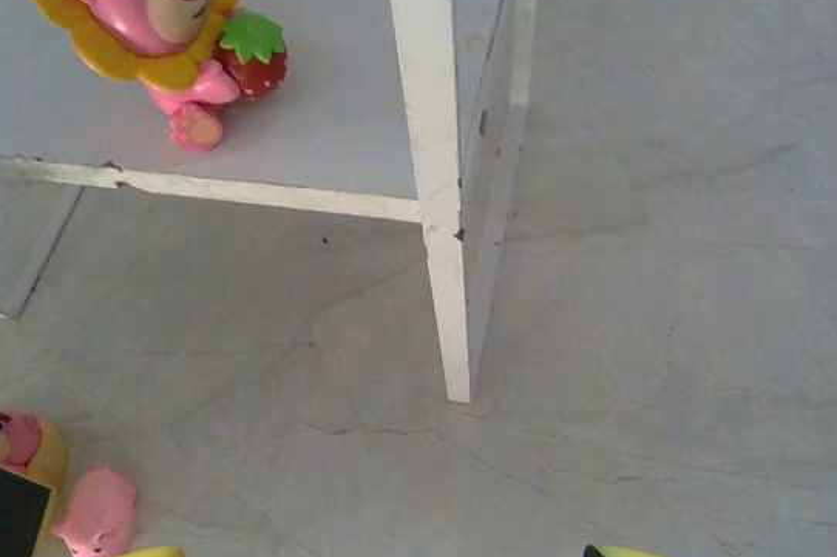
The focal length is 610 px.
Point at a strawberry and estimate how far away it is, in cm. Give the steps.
Location: (250, 48)
Edge pixels: (227, 73), (282, 30)
Size in the image = √((282 - 227)² + (73 - 30)²) = 70 px
True size ≈ 2.0 cm
Depth = focal length · true size / size in the image = 610 · 2.0 / 70 = 17.4 cm
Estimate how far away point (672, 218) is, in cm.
33.7
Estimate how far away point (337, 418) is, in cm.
31.9
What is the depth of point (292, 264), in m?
0.36
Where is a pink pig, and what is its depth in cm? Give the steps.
Location: (96, 529)
Edge pixels: (69, 503), (134, 536)
Size in the image = √((134 - 69)² + (536 - 503)²) = 73 px
True size ≈ 3.5 cm
Depth = focal length · true size / size in the image = 610 · 3.5 / 73 = 29.2 cm
